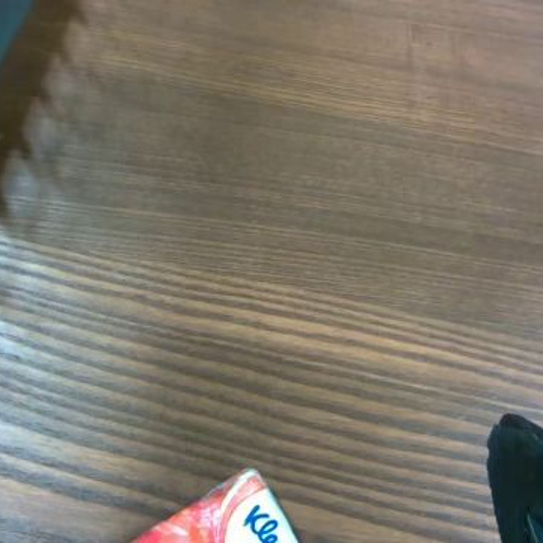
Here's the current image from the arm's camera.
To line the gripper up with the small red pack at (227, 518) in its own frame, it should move 0.002 m left and 0.071 m down.
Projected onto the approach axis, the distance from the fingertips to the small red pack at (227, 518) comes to 0.038 m.
